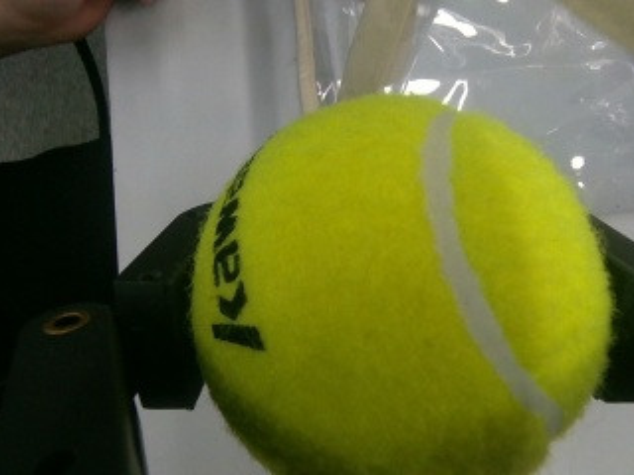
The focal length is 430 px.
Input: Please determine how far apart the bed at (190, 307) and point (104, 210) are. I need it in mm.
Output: This photo doesn't show any bed.
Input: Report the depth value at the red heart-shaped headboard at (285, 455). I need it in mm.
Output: No red heart-shaped headboard in view, so I can't say.
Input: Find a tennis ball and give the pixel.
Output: (399, 287)
